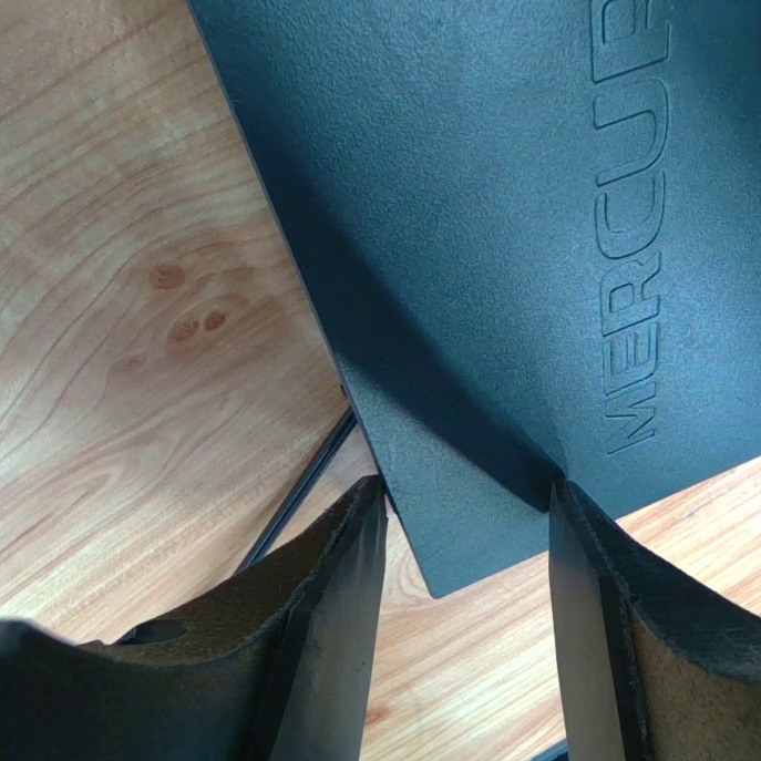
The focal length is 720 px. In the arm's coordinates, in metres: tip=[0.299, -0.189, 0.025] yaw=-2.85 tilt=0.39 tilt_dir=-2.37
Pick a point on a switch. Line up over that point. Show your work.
Switch: at (584, 217)
Going straight down, the gripper lands at: (466, 497)
Error right in the picture ~ 0.015 m
Error up in the picture ~ 0.063 m
Picture right, in the arm's axes = (cos(yaw), sin(yaw)) = (cos(-2.85), sin(-2.85)) = (-0.958, -0.287)
Picture up, in the arm's axes = (-sin(yaw), cos(yaw)) = (0.287, -0.958)
Move = error right * picture right + error up * picture up = 0.015 * (-0.958, -0.287) + 0.063 * (0.287, -0.958) = (0.004, -0.065) m
New position = tip + move = (0.299, -0.189) + (0.004, -0.065) = (0.303, -0.254) m
Distance to move = sqrt(0.004**2 + (-0.065)**2) = 0.065 m
Lined up already (within 0.02 m)? 0.065 >= 0.02, so no
